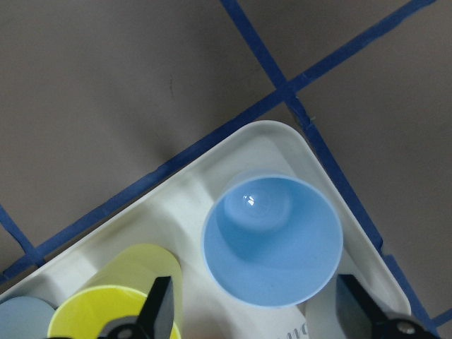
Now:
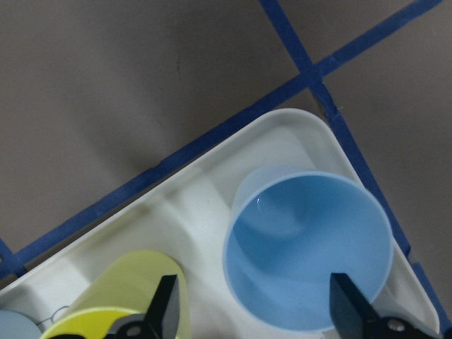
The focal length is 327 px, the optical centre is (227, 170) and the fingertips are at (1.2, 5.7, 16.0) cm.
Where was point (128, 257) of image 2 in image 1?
[131, 250]
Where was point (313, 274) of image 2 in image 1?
[285, 262]
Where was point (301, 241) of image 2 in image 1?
[277, 234]
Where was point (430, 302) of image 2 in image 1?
[401, 290]
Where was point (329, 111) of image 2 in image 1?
[303, 121]
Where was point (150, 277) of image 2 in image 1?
[149, 266]
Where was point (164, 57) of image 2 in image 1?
[158, 79]
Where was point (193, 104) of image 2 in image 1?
[184, 118]
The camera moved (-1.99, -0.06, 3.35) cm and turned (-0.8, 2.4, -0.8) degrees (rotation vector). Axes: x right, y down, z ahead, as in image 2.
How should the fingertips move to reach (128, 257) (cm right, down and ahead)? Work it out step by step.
Same point in image 1: (131, 250)
Lens distortion: small
Corrected for the turn = (131, 250) rotated by (0.8, -2.4, 0.8) degrees = (115, 245)
Disparity in x = 115 - 128 = -13 px
Pixels from centre = 115 - 227 = -112 px
Depth = (focal length · move right - pixels from centre · move ahead) / disparity = (327 · (-1.99) - (-112) · 3.35) / (-13) = (-650.73 - (-375.2)) / (-13) = -275.53 / (-13) = 21.2 cm
Right of the camera = (x - centre x) · depth / focal length = (128 - 227) · 21.2 / 327 = -6.4 cm
Down from the camera = (y - centre y) · depth / focal length = (257 - 170) · 21.2 / 327 = 5.6 cm
From the fingertips = (right, down, depth) - fingertips = (-6.4, 5.6, 21.2) - (1.2, 5.7, 16.0) = (-7.6, -0.1, 5.2) cm
Between the fingers? no
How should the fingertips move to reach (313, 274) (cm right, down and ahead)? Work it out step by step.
Same point in image 1: (285, 262)
Lens distortion: small
Corrected for the turn = (285, 262) rotated by (0.8, -2.4, 0.8) degrees = (270, 257)
Disparity in x = 270 - 313 = -43 px
Pixels from centre = 270 - 227 = 43 px
Depth = (focal length · move right - pixels from centre · move ahead) / disparity = (327 · (-1.99) - 43 · 3.35) / (-43) = (-650.73 - 144.05) / (-43) = -794.78 / (-43) = 18.5 cm
Right of the camera = (x - centre x) · depth / focal length = (313 - 227) · 18.5 / 327 = 4.9 cm
Down from the camera = (y - centre y) · depth / focal length = (274 - 170) · 18.5 / 327 = 5.9 cm
From the fingertips = (right, down, depth) - fingertips = (4.9, 5.9, 18.5) - (1.2, 5.7, 16.0) = (3.7, 0.2, 2.5) cm
Between the fingers? no
